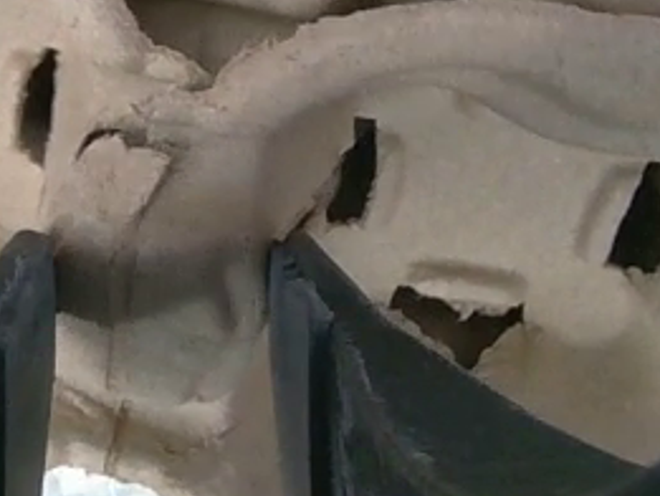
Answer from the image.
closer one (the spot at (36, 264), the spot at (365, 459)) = The spot at (365, 459).
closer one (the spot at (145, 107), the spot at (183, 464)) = The spot at (145, 107).
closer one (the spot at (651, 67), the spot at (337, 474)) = The spot at (337, 474).
